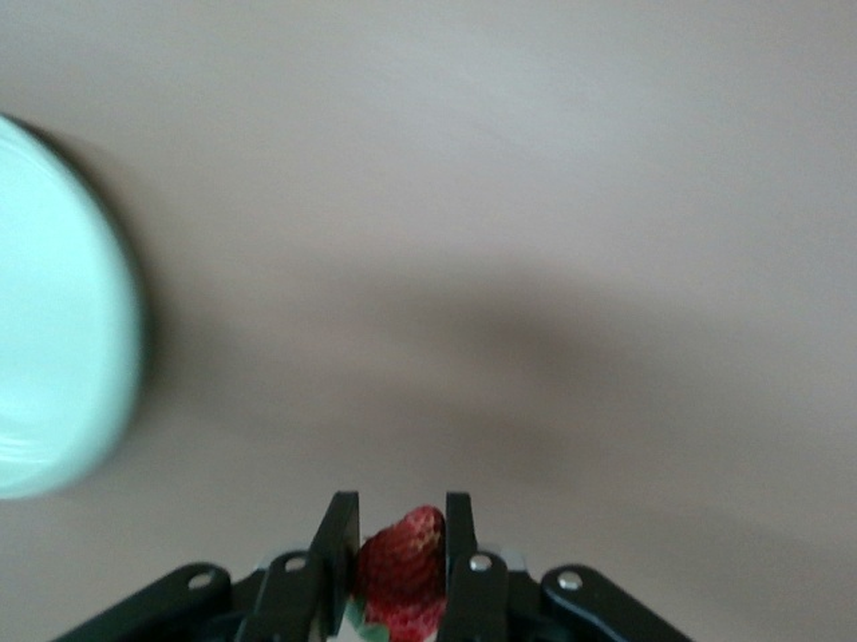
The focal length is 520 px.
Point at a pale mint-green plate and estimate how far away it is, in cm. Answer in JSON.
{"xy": [70, 300], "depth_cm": 25.7}
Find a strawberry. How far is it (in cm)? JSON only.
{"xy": [399, 582], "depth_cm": 13.2}
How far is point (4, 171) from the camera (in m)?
0.245
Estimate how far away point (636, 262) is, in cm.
21.6
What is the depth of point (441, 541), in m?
0.139
